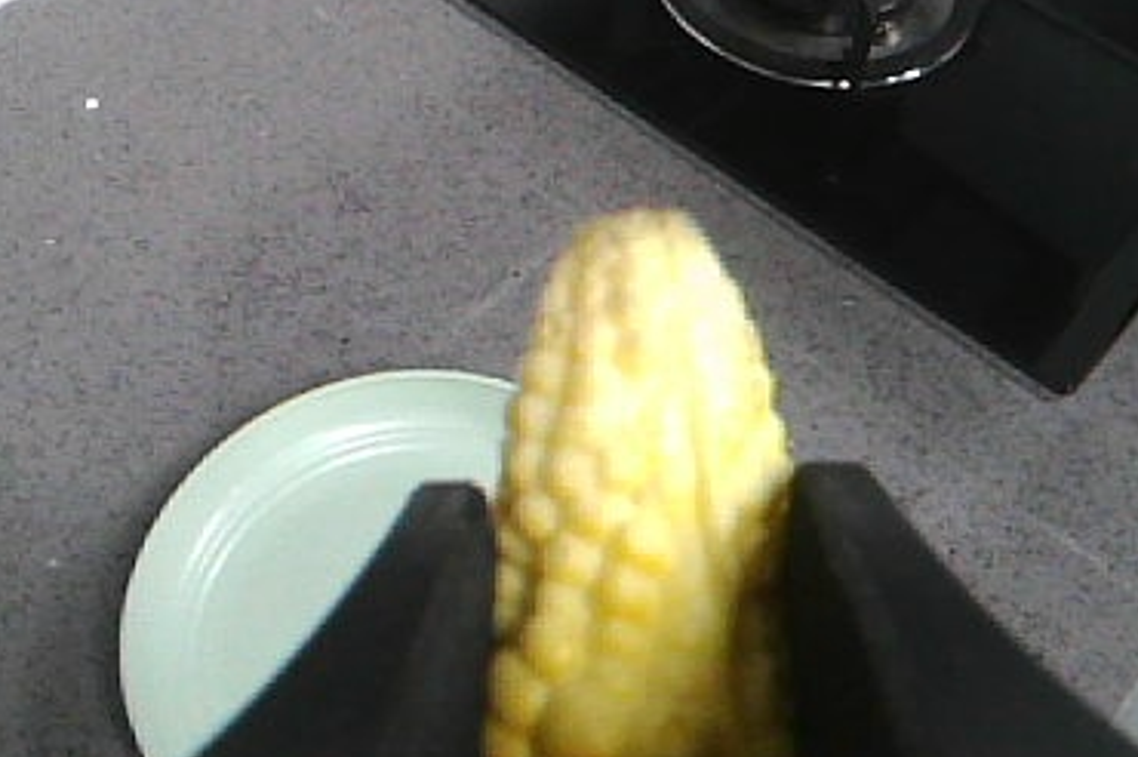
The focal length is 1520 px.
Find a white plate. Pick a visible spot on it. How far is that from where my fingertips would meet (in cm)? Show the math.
Where the fingertips would meet: pixel (643, 573), depth ≈ 12.0 cm
White plate: pixel (272, 527), depth ≈ 55.2 cm
Ahead = object depth − fingertip depth = 55.2 − 12.0 = 43.2 cm
Right of the fingertips ≈ -13.4 cm
Down from the fingertips ≈ 9.1 cm
Straight-line distance = √(ahead² + right² + down²) = √(43.2² + (-13.4)² + 9.1²) = 46.1 cm
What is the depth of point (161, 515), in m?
0.53
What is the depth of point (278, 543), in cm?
54.9
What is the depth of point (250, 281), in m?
0.64
